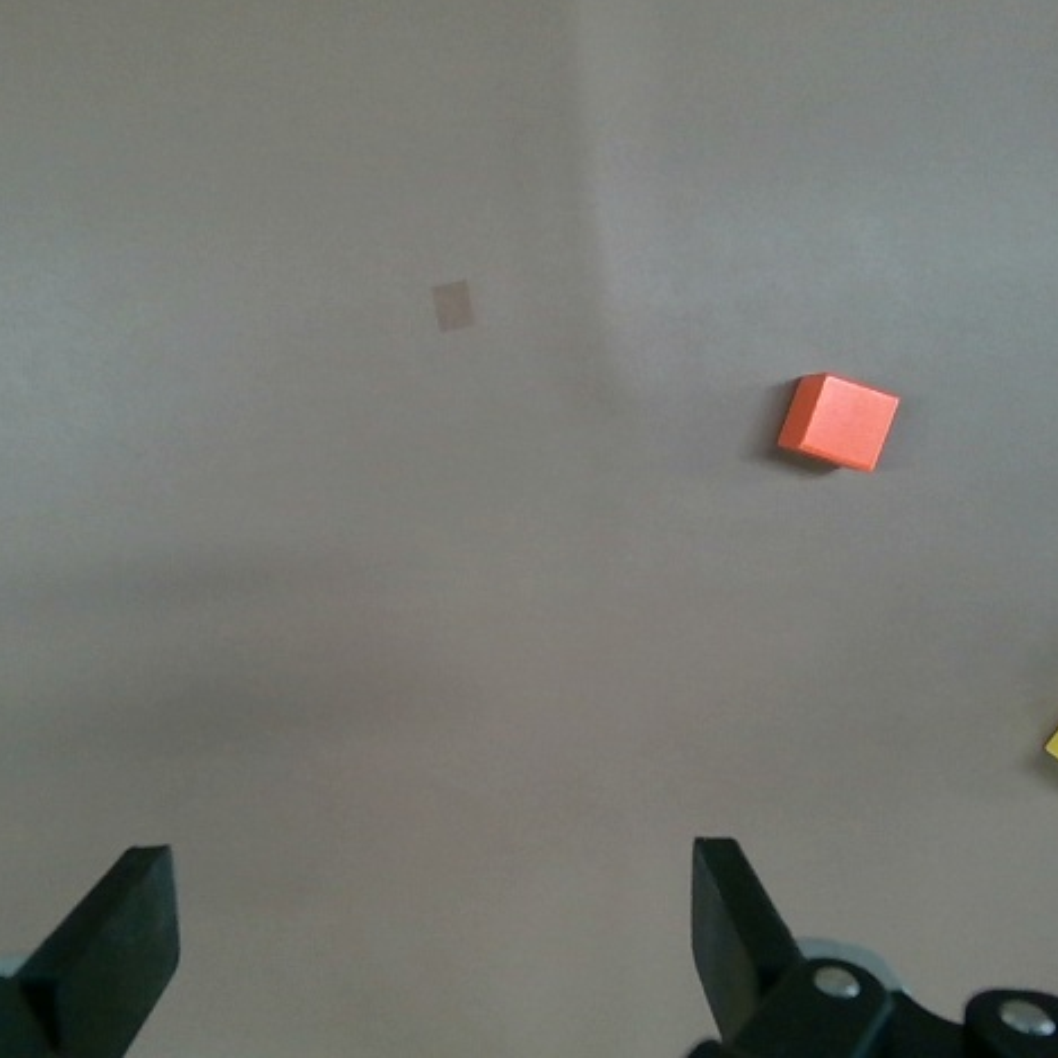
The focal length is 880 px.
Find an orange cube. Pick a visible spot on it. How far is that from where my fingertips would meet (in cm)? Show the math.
Where the fingertips would meet: at (439, 856), depth ~ 16.4 cm
Orange cube: at (840, 420), depth ~ 53.9 cm
Forward = object depth - fingertip depth = 53.9 - 16.4 = 37.5 cm
Right of the fingertips ~ 22.4 cm
Down from the fingertips ~ -12.8 cm
Straight-line distance = sqrt(forward**2 + right**2 + down**2) = sqrt(37.5**2 + 22.4**2 + (-12.8)**2) = 45.5 cm
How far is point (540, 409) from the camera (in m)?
0.583
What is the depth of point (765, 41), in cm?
55.0
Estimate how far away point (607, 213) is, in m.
0.565
